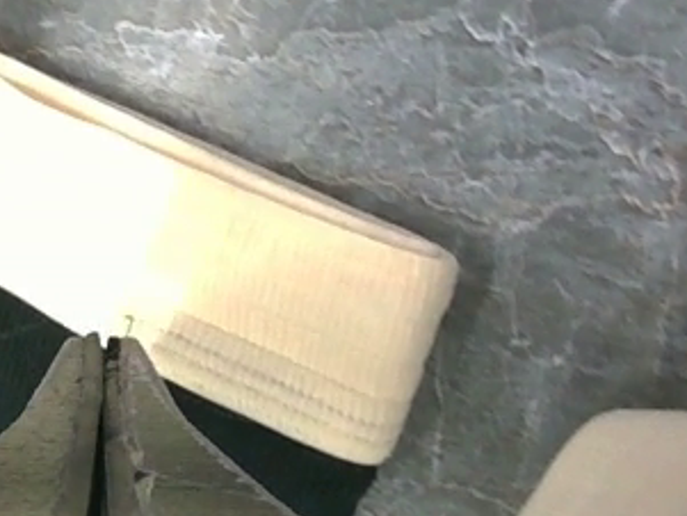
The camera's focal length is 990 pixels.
Looking through the camera, pixel <427, 364> is about 17.5 centimeters away.
Measured from the camera, pixel <542, 496> is 16.1 centimeters away.
Judging by eye, pixel <30, 281> is 16.9 centimeters from the camera.
Relative to the camera, pixel <441, 87> sits at a depth of 17.0 centimeters.
Pixel <400, 441> lies at roughly 17.8 centimeters from the camera.
The 3D distance between pixel <427, 364> and pixel <400, 441> comes to 1.5 centimeters.
Pixel <532, 496> has a depth from the camera of 16.3 centimeters.
